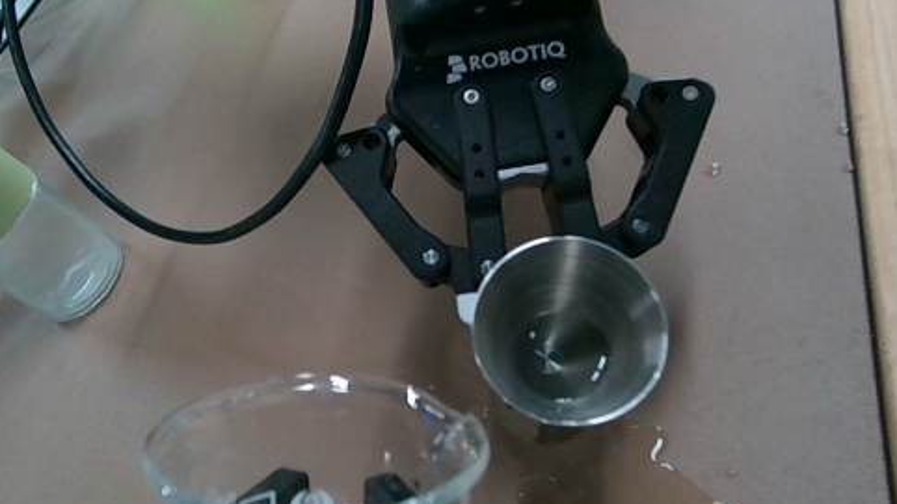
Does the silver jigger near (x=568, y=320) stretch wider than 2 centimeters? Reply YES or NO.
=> YES.
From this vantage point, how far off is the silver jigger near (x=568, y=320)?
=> Approximately 0.192 meters.
